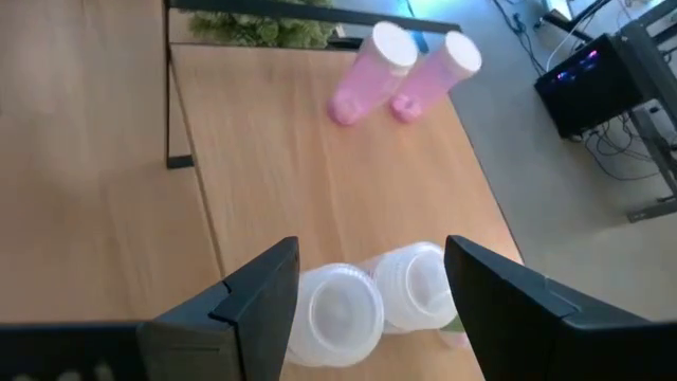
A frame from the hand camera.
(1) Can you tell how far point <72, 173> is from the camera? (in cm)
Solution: About 26.5 cm.
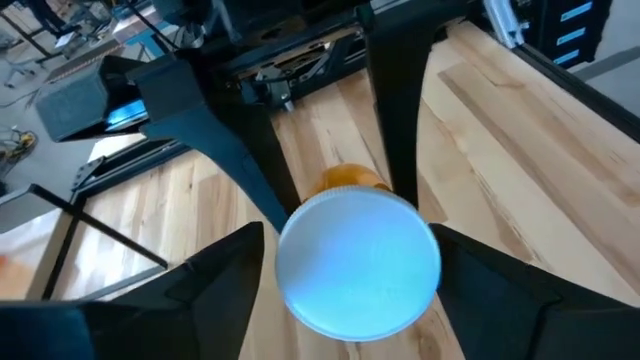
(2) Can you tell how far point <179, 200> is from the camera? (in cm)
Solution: About 48.6 cm.
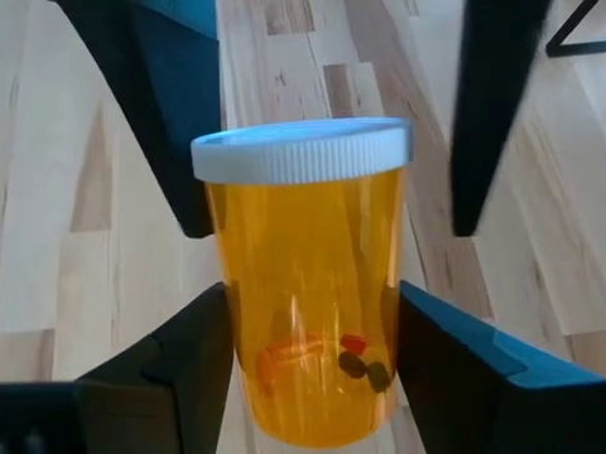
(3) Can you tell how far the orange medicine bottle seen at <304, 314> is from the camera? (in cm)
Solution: About 8.5 cm.
